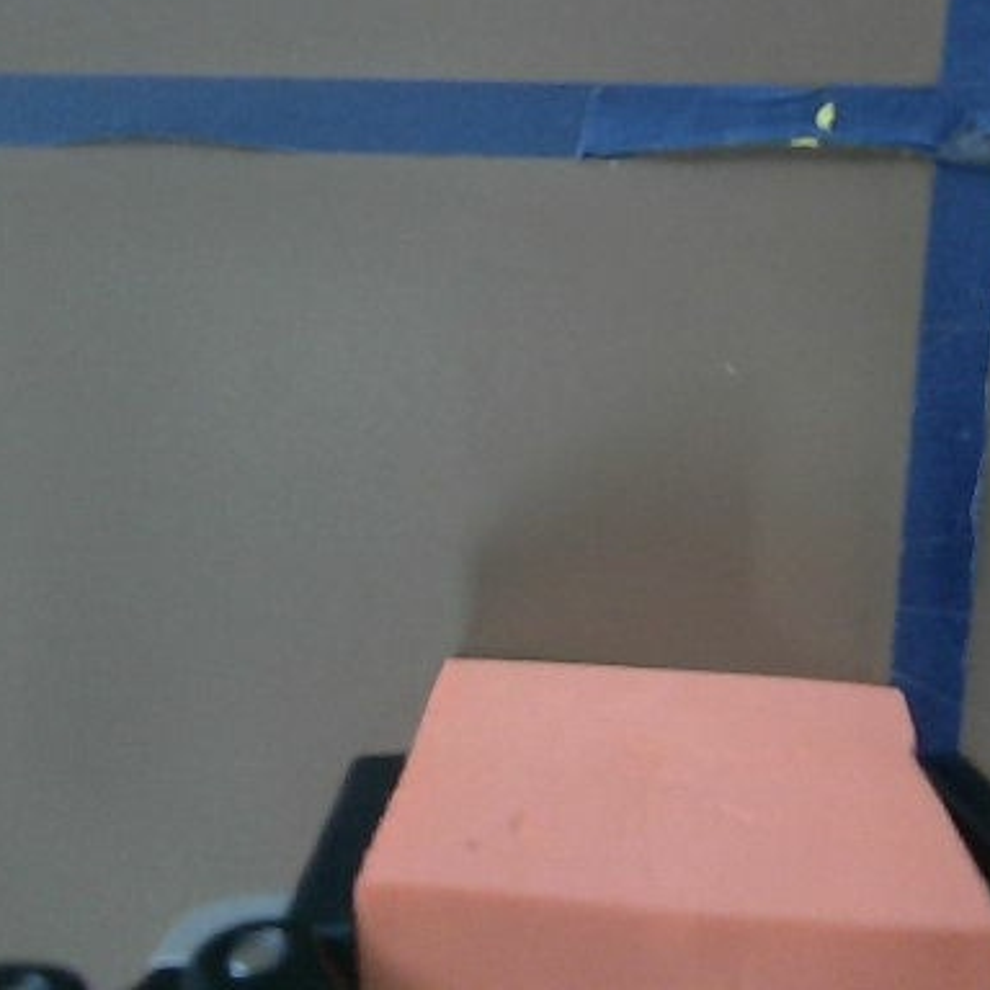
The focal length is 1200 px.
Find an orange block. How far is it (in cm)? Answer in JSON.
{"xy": [607, 828], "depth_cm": 12.5}
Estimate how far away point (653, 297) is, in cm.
16.2
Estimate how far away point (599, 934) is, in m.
0.113
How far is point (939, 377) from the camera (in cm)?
15.9
